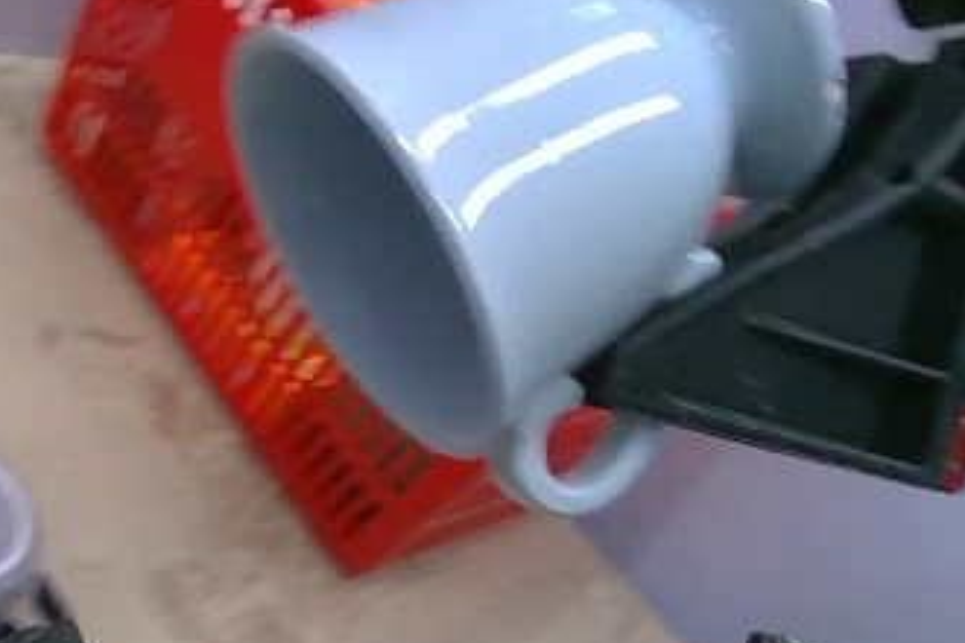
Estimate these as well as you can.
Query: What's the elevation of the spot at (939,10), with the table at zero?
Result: Around 0.423 meters.
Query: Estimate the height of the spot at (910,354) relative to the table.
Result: Around 0.371 meters.
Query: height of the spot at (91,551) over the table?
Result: Around 0.000 meters.
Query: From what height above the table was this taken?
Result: Around 0.423 meters.
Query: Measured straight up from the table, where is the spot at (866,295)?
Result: Around 0.374 meters.
